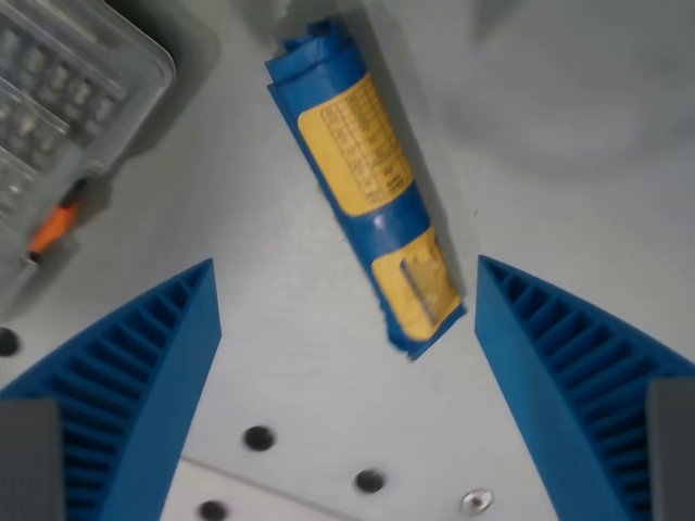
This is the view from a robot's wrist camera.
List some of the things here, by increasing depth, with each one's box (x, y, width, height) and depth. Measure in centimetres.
1. metal screw: [0, 27, 21, 31]; 25.0 cm
2. metal screw: [24, 47, 23, 27]; 25.4 cm
3. metal screw: [49, 64, 21, 26]; 25.7 cm
4. clear plastic case: [0, 0, 175, 313]; 25.9 cm
5. metal screw: [73, 79, 19, 27]; 26.1 cm
6. metal screw: [0, 103, 12, 20]; 26.2 cm
7. metal screw: [94, 97, 22, 27]; 26.5 cm
8. metal screw: [17, 114, 20, 24]; 26.5 cm
9. metal screw: [39, 135, 19, 19]; 27.0 cm
10. orange plastic part: [29, 204, 49, 50]; 28.5 cm
11. metal screw: [460, 488, 34, 29]; 38.7 cm

